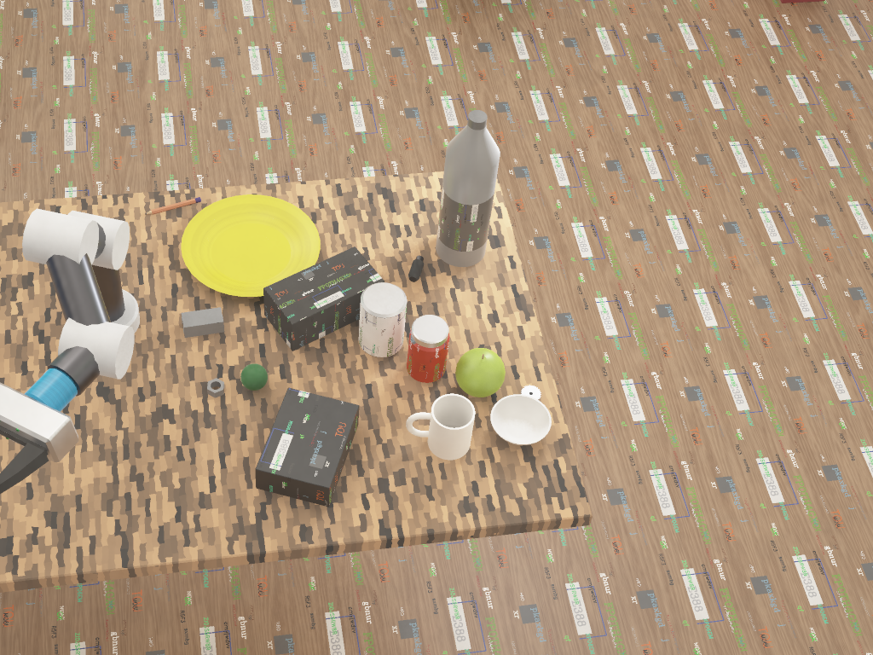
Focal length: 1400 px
Operator: From the camera, how far is the box at [319, 298]?
1) 110 cm 2) 227 cm
Robot: 2
Operator: From the camera's point of view, is the ball at [254, 377] more than 100 cm away?
1) No 2) Yes
Robot: 2
Operator: Estimate the distance from the camera to the surface at [487, 492].
1) 412 cm 2) 214 cm
Robot: 2
Operator: How far is the bottle at [467, 194] from me, looking through this camera?
1) 229 cm 2) 114 cm
Robot: 1
Operator: Range to the surface at [112, 242]?
1) 376 cm 2) 210 cm 3) 672 cm
Robot: 2
